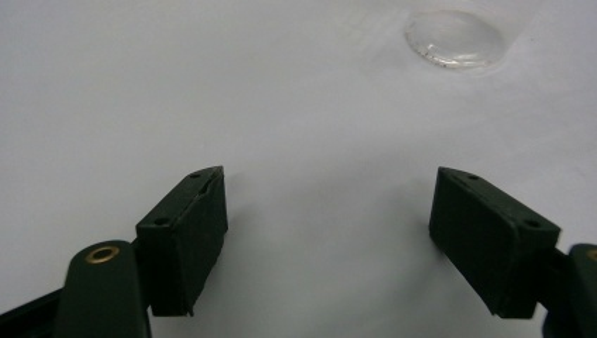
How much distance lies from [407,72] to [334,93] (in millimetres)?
38

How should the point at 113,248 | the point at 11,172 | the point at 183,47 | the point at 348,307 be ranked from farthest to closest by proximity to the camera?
the point at 183,47 → the point at 11,172 → the point at 348,307 → the point at 113,248

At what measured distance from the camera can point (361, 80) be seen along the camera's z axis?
14.3 cm

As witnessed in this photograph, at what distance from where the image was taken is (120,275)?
0.055 m

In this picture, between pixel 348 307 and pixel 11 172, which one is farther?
pixel 11 172

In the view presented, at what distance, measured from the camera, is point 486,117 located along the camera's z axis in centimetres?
13.1

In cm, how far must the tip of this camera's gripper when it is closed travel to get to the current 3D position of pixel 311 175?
0.8

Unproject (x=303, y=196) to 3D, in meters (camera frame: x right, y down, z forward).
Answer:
(0.002, 0.010, 0.114)

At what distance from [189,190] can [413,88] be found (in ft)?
0.362

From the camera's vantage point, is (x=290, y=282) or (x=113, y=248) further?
(x=290, y=282)

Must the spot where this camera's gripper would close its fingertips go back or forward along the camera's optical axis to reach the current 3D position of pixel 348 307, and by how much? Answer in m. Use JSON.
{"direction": "back", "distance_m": 0.019}

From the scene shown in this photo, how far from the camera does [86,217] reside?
112 millimetres

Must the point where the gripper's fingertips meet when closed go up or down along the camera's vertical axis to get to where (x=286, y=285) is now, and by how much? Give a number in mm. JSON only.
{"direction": "down", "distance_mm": 30}

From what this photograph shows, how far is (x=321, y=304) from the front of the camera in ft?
0.313

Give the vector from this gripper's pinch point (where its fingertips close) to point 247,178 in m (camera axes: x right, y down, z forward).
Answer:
(-0.030, -0.004, 0.005)

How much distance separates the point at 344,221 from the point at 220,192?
45mm

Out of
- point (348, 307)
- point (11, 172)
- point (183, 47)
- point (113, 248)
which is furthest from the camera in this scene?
point (183, 47)

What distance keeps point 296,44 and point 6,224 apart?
5.61 inches

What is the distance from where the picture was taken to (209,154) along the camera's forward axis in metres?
0.124

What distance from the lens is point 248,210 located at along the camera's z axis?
0.367ft

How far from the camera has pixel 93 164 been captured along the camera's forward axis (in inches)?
4.84

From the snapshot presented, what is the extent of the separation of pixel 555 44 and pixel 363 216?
0.456 ft

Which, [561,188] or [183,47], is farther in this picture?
[183,47]

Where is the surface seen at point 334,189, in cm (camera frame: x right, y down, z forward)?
(1.3, 0.8, 11.5)

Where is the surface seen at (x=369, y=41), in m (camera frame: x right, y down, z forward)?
(0.036, -0.066, 0.156)

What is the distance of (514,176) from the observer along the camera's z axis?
11.6 centimetres

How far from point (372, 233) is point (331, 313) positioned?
0.098 feet
